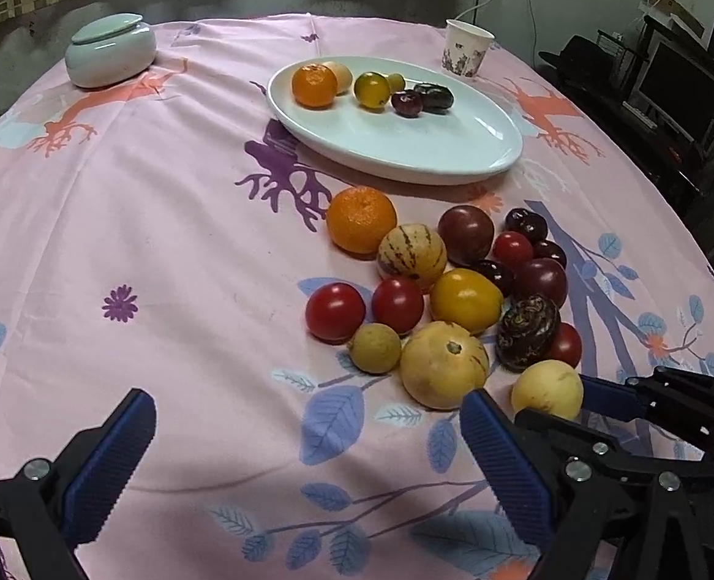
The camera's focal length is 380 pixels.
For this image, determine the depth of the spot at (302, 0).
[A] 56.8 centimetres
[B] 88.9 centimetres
[B] 88.9 centimetres
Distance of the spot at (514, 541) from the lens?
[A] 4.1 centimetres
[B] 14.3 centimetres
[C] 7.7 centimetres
[B] 14.3 centimetres
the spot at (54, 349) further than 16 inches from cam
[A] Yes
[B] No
[B] No
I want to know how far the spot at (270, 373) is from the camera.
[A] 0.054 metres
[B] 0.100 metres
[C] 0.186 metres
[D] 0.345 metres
[C] 0.186 metres
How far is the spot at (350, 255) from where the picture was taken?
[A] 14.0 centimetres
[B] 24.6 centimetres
[B] 24.6 centimetres
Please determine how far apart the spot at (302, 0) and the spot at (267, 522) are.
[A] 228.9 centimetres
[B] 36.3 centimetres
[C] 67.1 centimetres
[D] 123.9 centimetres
[D] 123.9 centimetres
